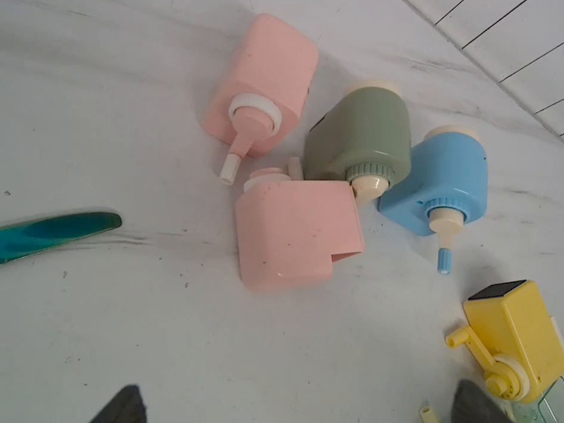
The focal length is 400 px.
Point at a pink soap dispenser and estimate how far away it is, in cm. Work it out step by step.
Pixel: (252, 117)
Endpoints: (222, 180), (295, 29)
Size in pixels = sqrt((295 - 222)^2 + (180 - 29)^2) = 168 px
Actual size ≈ 11.1 cm
Depth = focal length * actual size / size in pixels = 400 * 11.1 / 168 = 26.4 cm
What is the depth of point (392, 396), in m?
0.31
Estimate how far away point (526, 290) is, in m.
0.36
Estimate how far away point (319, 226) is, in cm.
26.4
